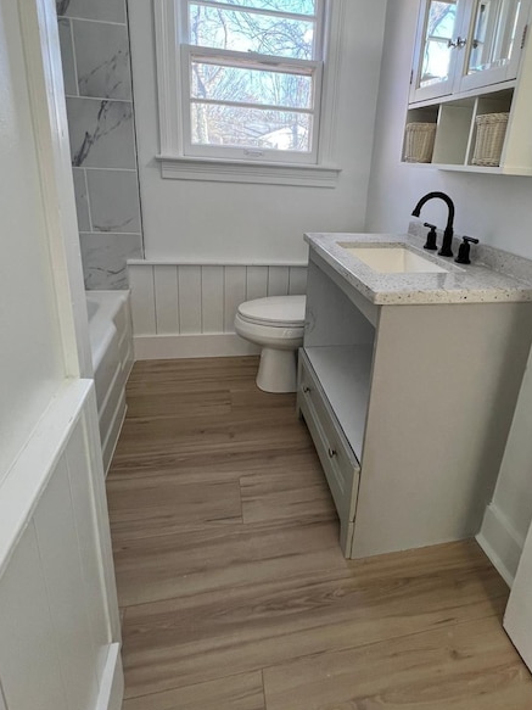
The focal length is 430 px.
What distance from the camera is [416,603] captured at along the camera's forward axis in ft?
4.34

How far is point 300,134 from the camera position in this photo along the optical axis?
223 cm

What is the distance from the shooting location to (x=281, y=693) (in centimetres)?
115

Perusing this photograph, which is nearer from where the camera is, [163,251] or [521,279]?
[521,279]

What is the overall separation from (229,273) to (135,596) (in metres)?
1.59

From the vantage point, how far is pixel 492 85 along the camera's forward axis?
40.5 inches

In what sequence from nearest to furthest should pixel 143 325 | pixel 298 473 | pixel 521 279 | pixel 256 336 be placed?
pixel 521 279
pixel 298 473
pixel 256 336
pixel 143 325

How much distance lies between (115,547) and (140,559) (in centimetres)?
11

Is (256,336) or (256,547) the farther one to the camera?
(256,336)

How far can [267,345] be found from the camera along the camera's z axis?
214 cm

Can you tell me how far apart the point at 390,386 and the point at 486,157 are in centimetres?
70

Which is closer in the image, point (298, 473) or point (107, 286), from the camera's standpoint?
point (298, 473)

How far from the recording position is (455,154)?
4.65 ft

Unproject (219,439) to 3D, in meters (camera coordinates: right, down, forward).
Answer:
(-0.19, 0.35, 1.99)

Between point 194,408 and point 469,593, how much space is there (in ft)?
4.45

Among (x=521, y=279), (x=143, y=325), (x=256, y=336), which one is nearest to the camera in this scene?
(x=521, y=279)

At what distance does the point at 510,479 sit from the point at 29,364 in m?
1.34

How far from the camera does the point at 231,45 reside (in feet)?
6.56

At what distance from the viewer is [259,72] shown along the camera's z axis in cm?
207

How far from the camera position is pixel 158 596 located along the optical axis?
1372 mm

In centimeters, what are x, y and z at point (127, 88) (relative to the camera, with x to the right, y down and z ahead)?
(-66, -129, 199)

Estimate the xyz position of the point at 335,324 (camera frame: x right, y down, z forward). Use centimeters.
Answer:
(32, -15, 191)

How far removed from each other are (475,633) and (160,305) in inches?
79.4
